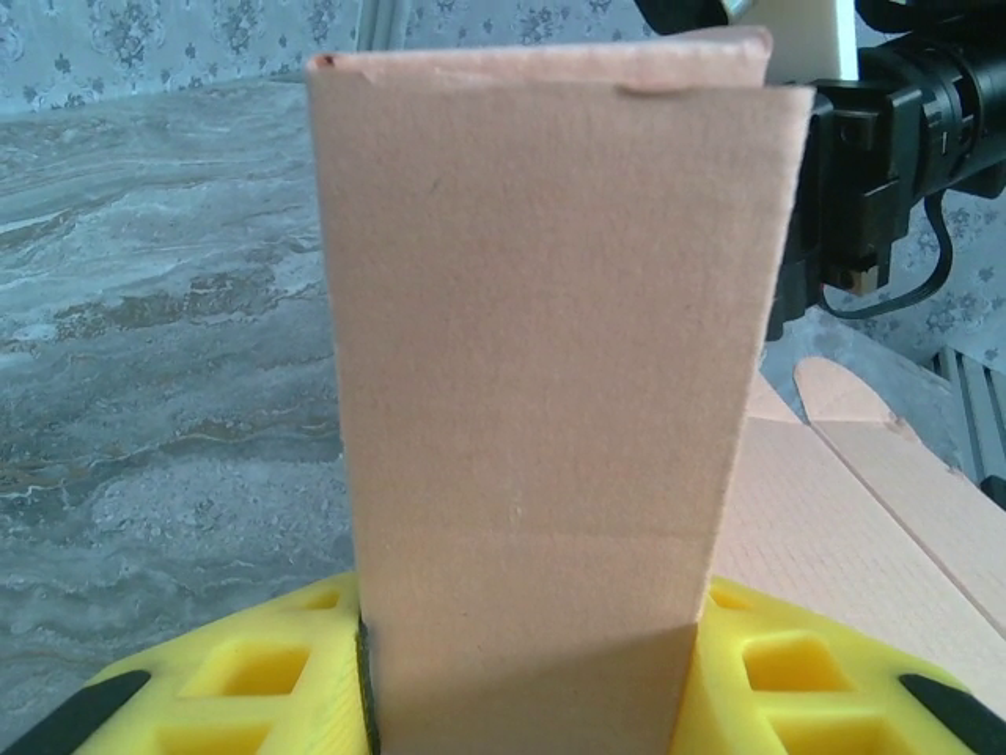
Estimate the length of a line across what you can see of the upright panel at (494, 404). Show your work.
Actual size ≈ 3.9 cm
Edges: (342, 413), (747, 391)
Size in pixels = √((747 − 342)² + (413 − 391)²) = 406 px
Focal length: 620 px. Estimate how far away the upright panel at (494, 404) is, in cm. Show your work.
Depth = focal length × actual size / size in pixels = 620 × 3.9 / 406 = 6.0 cm
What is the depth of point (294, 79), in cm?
62.0
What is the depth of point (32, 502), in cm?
24.3
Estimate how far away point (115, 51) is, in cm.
49.7
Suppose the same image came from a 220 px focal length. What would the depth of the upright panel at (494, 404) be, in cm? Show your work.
Depth = focal length × actual size / size in pixels = 220 × 3.9 / 406 = 2.1 cm
